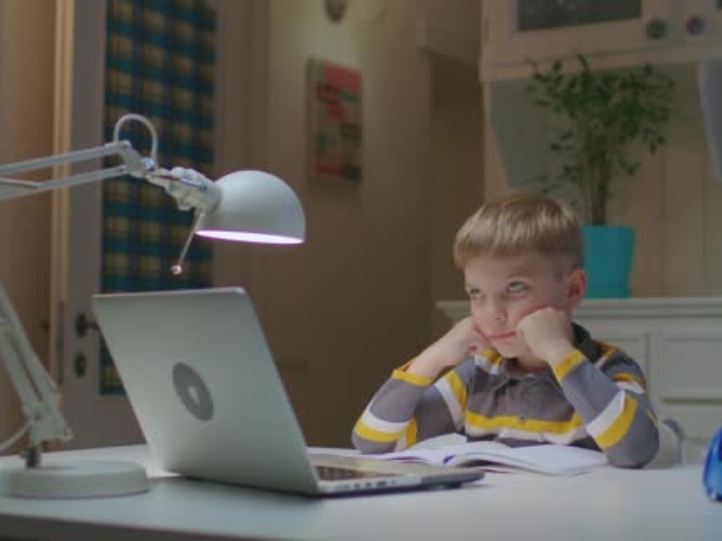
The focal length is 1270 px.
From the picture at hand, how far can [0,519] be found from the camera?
1079 mm

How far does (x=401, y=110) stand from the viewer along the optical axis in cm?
497

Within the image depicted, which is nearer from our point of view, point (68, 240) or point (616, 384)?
point (616, 384)

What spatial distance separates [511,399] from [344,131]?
9.79 feet

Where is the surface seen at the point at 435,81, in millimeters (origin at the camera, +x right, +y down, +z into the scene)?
(330, -836, 5604)

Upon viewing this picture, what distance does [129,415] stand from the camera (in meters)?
3.46

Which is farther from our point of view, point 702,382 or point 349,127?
point 349,127

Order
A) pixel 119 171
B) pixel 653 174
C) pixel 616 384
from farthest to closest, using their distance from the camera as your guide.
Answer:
pixel 653 174 > pixel 616 384 > pixel 119 171

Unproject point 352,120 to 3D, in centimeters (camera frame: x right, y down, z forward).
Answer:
(-3, -55, 466)

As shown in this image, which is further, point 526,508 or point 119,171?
point 119,171

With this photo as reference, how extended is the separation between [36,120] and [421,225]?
206 cm

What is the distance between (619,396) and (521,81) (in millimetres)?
2010

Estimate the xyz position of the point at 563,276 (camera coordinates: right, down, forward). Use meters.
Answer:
(0.28, 0.01, 1.75)

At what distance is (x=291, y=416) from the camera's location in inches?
42.6

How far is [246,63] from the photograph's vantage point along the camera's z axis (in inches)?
160

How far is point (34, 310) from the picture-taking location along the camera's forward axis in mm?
3343

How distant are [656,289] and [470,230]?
174 cm

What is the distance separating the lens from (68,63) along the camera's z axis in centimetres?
326

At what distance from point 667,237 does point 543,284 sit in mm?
1765

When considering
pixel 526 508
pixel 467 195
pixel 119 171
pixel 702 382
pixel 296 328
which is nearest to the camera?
pixel 526 508

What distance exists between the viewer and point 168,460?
1348mm

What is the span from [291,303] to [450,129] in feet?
5.88

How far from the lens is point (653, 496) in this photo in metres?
1.17
